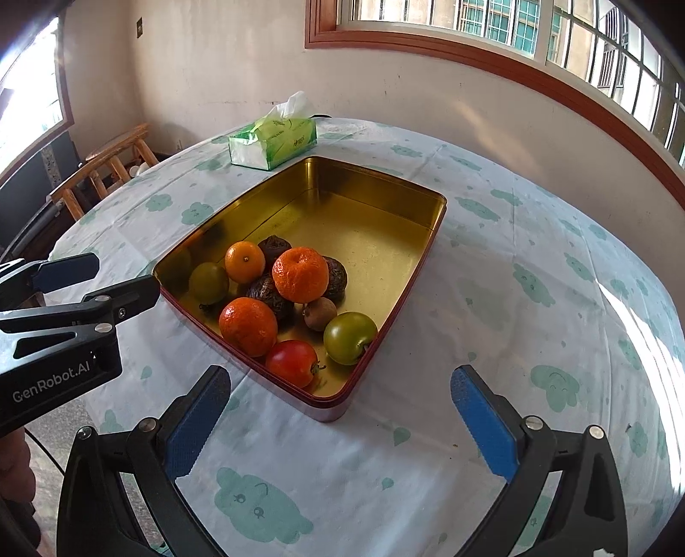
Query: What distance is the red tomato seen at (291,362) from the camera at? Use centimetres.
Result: about 15.6 cm
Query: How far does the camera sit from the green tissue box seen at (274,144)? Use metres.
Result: about 0.342 m
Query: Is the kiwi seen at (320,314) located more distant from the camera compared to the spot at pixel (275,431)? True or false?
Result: true
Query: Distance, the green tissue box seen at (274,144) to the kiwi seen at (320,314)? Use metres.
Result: about 0.295 m
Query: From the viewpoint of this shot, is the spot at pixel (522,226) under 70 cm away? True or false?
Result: true
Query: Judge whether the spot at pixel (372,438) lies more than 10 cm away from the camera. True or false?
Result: true
